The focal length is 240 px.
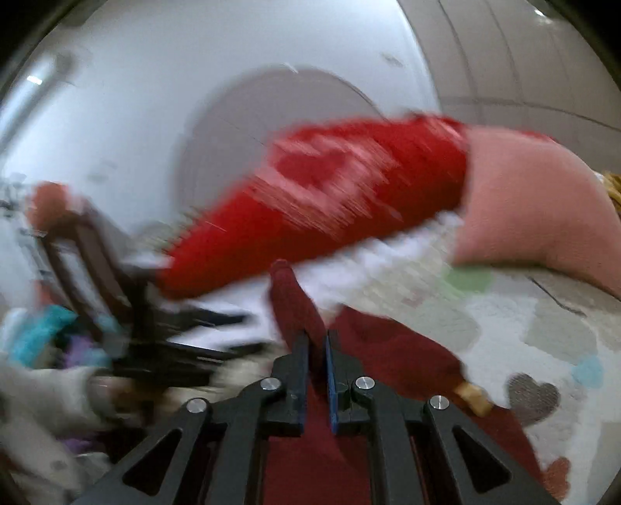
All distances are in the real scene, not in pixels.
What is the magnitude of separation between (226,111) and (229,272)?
1.106 m

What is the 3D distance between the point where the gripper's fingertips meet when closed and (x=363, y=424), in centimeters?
6.7

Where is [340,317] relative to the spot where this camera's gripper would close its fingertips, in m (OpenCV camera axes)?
(0.039, 0.024, 0.211)

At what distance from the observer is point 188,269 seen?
48.9 centimetres

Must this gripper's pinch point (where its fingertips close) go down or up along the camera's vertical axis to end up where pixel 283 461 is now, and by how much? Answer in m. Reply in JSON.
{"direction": "down", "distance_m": 0.163}

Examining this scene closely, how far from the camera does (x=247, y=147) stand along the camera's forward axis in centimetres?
119.0

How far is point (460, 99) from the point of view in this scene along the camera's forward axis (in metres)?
1.276

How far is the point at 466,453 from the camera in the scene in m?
0.046

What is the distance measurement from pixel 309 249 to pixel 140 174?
4.179 ft

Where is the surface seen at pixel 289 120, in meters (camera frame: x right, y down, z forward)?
(-0.132, -0.907, 1.193)

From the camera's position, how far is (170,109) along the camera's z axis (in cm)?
93.2

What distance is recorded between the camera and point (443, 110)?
1.501 metres

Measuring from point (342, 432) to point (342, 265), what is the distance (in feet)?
1.331

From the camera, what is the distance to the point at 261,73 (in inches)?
39.01

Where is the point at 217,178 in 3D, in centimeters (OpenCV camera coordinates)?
(-54.0, -55.1, 121.2)

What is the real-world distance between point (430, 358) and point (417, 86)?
85.17 inches

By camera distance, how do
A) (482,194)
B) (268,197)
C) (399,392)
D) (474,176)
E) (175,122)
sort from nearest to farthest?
(399,392) → (482,194) → (474,176) → (268,197) → (175,122)

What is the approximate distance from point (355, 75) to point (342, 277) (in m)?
1.599

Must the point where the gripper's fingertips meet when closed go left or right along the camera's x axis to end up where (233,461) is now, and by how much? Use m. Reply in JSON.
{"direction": "left", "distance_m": 0.021}

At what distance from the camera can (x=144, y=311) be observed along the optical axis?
0.543ft

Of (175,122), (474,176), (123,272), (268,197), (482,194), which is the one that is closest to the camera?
(123,272)

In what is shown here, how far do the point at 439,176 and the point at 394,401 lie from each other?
20.10 inches

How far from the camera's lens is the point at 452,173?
0.430 m

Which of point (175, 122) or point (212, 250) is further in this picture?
point (175, 122)

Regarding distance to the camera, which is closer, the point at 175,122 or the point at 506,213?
the point at 506,213

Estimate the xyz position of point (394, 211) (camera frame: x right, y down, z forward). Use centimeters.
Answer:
(16.6, -12.7, 44.9)

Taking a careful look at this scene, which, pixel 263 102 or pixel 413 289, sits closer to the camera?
pixel 413 289
